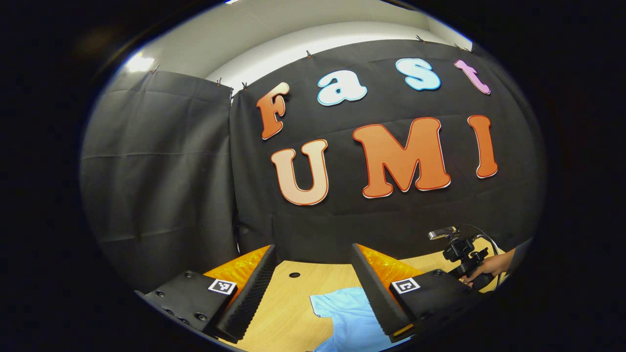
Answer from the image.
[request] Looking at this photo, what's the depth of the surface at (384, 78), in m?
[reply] Roughly 0.476 m.
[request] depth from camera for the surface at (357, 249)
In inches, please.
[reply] It's 5.2 in away.
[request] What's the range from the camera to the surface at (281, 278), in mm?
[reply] Approximately 554 mm.
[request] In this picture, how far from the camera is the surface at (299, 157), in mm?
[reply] I'd say 701 mm.
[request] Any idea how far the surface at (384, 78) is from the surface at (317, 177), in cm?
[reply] Around 58.0 cm, point to point.
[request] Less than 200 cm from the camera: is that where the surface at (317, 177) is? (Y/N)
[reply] Y.
